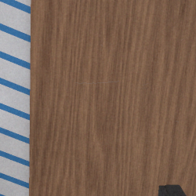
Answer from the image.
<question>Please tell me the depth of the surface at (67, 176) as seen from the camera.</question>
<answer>~0.274 m</answer>
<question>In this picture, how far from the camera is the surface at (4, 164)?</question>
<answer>~0.271 m</answer>
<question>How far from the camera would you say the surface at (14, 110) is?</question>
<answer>~0.254 m</answer>
